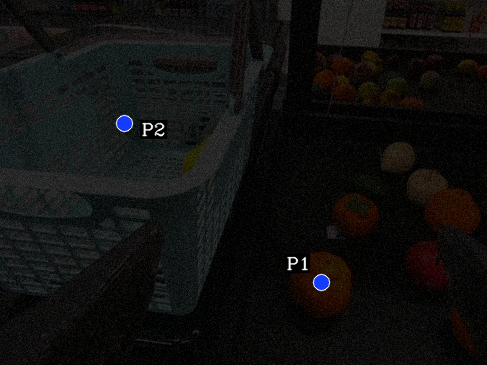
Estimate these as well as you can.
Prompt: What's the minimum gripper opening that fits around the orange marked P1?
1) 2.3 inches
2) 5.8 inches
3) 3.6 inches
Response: 3)

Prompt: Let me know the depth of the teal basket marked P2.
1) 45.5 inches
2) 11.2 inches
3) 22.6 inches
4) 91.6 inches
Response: 3)

